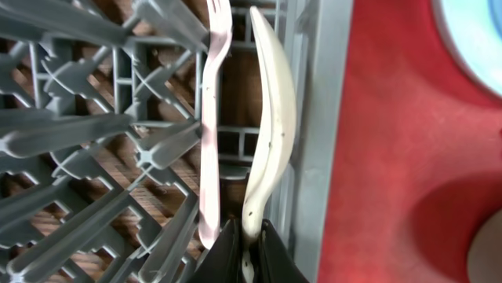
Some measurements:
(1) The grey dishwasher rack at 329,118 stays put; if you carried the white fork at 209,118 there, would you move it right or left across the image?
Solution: right
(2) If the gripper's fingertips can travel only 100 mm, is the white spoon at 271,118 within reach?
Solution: yes
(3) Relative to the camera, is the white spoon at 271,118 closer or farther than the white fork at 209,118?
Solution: closer
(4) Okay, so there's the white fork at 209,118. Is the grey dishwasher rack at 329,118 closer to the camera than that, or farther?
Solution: closer
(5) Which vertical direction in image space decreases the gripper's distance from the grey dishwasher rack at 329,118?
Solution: up
